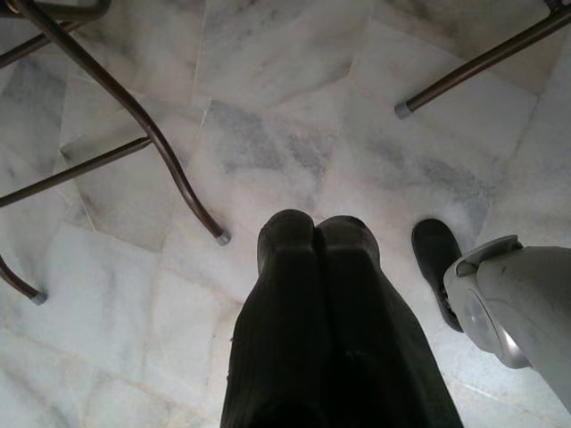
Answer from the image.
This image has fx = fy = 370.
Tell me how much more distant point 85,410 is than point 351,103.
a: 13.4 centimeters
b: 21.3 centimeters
a: 13.4 centimeters
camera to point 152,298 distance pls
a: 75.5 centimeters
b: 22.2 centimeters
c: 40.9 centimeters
a: 75.5 centimeters
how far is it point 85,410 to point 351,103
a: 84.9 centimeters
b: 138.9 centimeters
a: 84.9 centimeters
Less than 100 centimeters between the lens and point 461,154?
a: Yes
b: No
a: Yes
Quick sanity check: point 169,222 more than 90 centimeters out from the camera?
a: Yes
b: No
b: No
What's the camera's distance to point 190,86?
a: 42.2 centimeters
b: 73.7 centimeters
b: 73.7 centimeters
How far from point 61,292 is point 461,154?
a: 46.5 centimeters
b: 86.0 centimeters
b: 86.0 centimeters
